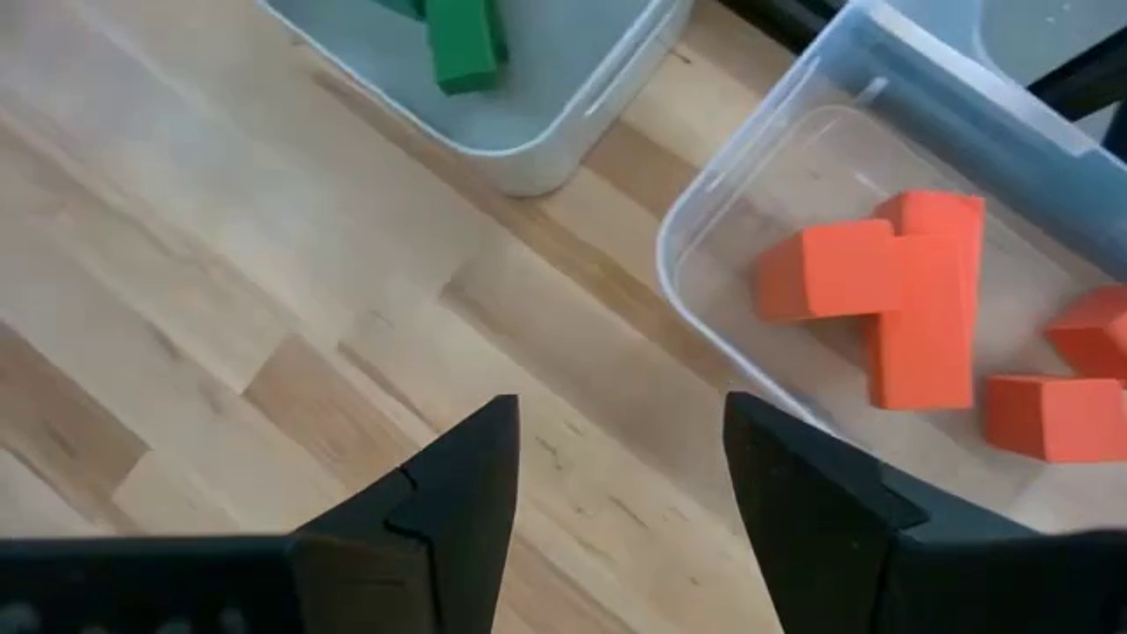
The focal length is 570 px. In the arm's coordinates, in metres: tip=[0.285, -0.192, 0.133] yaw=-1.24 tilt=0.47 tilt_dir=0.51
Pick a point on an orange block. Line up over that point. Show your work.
Orange block: at (1053, 421)
Spot straight below the gripper: (628, 392)
Offset right in the image ≈ 0.155 m
Offset up in the image ≈ -0.010 m
Image right, in the arm's axes = (cos(yaw), sin(yaw)) = (cos(-1.24), sin(-1.24)) = (0.325, -0.946)
Image up, in the arm's axes = (-sin(yaw), cos(yaw)) = (0.946, 0.325)
Move = offset right * image right + offset up * image up = 0.155 * (0.325, -0.946) + (-0.010) * (0.946, 0.325) = (0.041, -0.150) m
Target = tip + move = (0.285, -0.192) + (0.041, -0.150) = (0.326, -0.342) m
Distance to move = sqrt(0.041^2 + (-0.150)^2) = 0.156 m
Lined up to begin with (within 0.02 m)? 0.156 >= 0.02, so no
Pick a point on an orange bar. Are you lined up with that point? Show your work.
Orange bar: at (918, 335)
Spot straight below the gripper: (628, 392)
Offset right in the image ≈ 0.100 m
Offset up in the image ≈ 0.021 m
Image right, in the arm's axes = (cos(yaw), sin(yaw)) = (cos(-1.24), sin(-1.24)) = (0.325, -0.946)
Image up, in the arm's axes = (-sin(yaw), cos(yaw)) = (0.946, 0.325)
Move = offset right * image right + offset up * image up = 0.100 * (0.325, -0.946) + 0.021 * (0.946, 0.325) = (0.052, -0.088) m
Target = tip + move = (0.285, -0.192) + (0.052, -0.088) = (0.337, -0.280) m
Distance to move = sqrt(0.052^2 + (-0.088)^2) = 0.102 m
Lined up (within 0.02 m)? 0.102 >= 0.02, so no
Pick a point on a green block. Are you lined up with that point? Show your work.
Green block: at (464, 50)
Spot straight below the gripper: (628, 392)
Offset right in the image ≈ -0.065 m
Offset up in the image ≈ 0.139 m
Image right, in the arm's axes = (cos(yaw), sin(yaw)) = (cos(-1.24), sin(-1.24)) = (0.325, -0.946)
Image up, in the arm's axes = (-sin(yaw), cos(yaw)) = (0.946, 0.325)
Move = offset right * image right + offset up * image up = -0.065 * (0.325, -0.946) + 0.139 * (0.946, 0.325) = (0.110, 0.107) m
Target = tip + move = (0.285, -0.192) + (0.110, 0.107) = (0.395, -0.085) m
Distance to move = sqrt(0.110^2 + 0.107^2) = 0.153 m
Lined up (within 0.02 m)? 0.153 >= 0.02, so no
